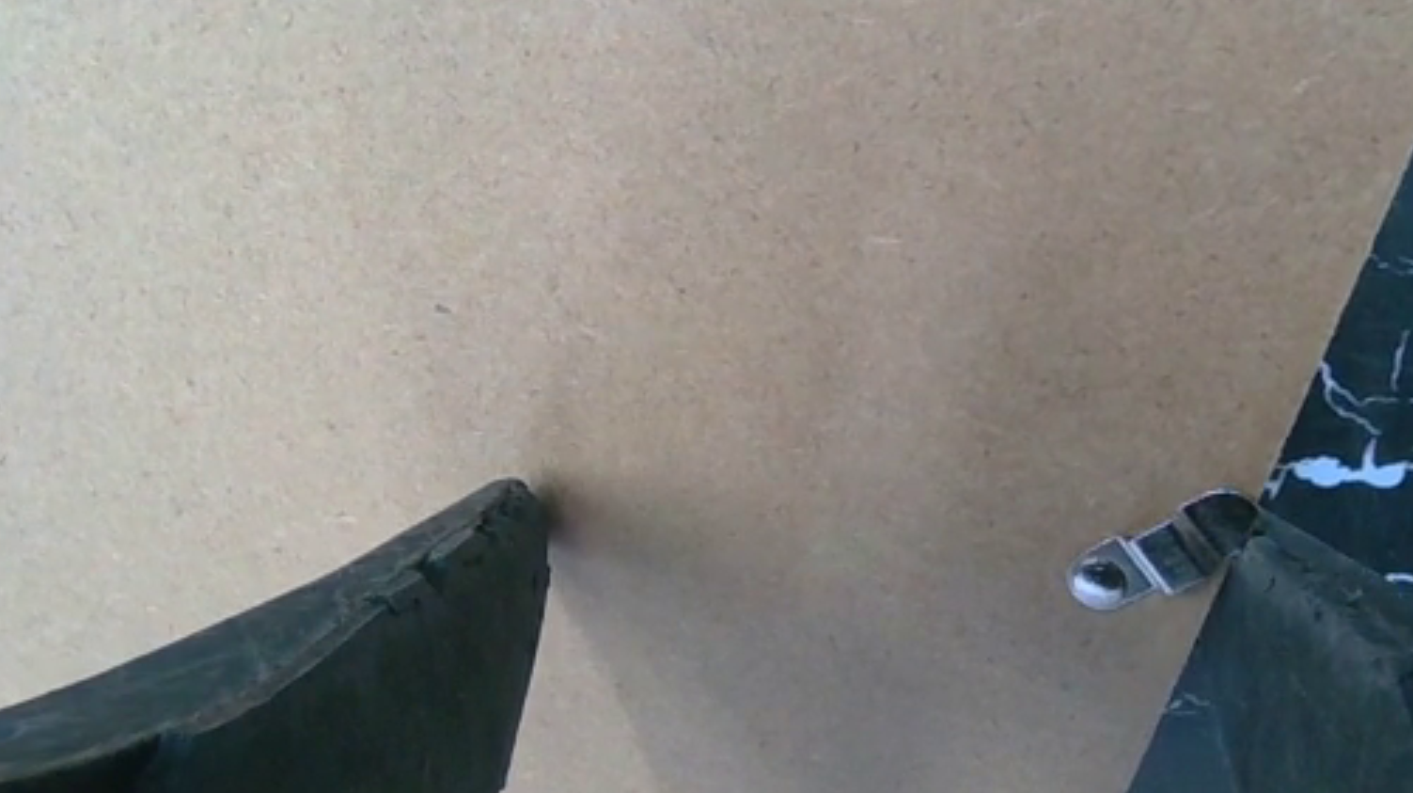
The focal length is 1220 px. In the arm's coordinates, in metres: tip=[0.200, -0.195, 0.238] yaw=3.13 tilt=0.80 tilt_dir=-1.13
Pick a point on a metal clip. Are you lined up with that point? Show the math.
Metal clip: at (1163, 560)
Spot straight below the gripper: (861, 503)
Error right in the picture ≈ 0.037 m
Error up in the picture ≈ -0.002 m
Picture right, in the arm's axes = (cos(yaw), sin(yaw)) = (cos(3.13), sin(3.13)) = (-1.000, 0.012)
Picture up, in the arm's axes = (-sin(yaw), cos(yaw)) = (-0.012, -1.000)
Move = error right × picture right + error up × picture up = 0.037 × (-1.000, 0.012) + (-0.002) × (-0.012, -1.000) = (-0.037, 0.002) m
New position = tip + move = (0.200, -0.195) + (-0.037, 0.002) = (0.163, -0.193) m
Distance to move = √((-0.037)² + 0.002²) = 0.037 m
Lined up (within 0.02 m)? 0.037 ≥ 0.02, so no
